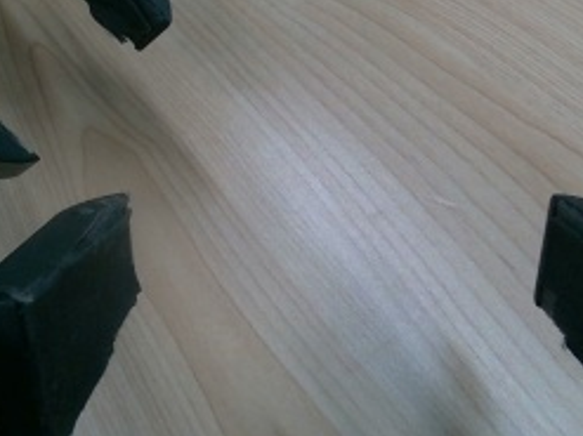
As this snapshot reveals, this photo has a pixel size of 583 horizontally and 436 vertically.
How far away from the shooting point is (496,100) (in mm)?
177

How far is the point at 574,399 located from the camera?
0.432ft

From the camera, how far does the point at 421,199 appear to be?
0.534 feet

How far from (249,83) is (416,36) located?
0.068 metres

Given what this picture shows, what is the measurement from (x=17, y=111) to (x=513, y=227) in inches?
7.27

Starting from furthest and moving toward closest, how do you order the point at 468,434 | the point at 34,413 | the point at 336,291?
the point at 336,291 > the point at 468,434 > the point at 34,413

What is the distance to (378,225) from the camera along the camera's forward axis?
6.30 inches

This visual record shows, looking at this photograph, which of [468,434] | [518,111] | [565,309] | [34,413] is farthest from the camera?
[518,111]

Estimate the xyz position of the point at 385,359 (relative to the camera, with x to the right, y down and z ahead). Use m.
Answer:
(0.026, 0.038, 0.141)

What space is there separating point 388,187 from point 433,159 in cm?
1.8

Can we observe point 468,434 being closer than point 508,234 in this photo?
Yes

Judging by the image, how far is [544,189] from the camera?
16.0cm

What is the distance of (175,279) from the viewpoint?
158 millimetres

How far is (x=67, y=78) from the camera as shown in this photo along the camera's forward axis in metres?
0.203

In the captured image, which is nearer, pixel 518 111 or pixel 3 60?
pixel 518 111

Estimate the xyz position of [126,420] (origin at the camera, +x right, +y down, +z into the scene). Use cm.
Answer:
(-4.5, 5.5, 14.1)

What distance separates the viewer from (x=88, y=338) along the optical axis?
76 millimetres

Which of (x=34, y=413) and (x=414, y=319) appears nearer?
(x=34, y=413)

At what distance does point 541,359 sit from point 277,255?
0.078m

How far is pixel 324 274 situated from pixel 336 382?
3.1cm

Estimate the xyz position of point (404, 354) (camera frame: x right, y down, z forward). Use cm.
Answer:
(3.1, 3.7, 14.1)

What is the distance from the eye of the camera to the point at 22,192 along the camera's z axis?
0.591 feet

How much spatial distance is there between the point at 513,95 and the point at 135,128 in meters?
0.136
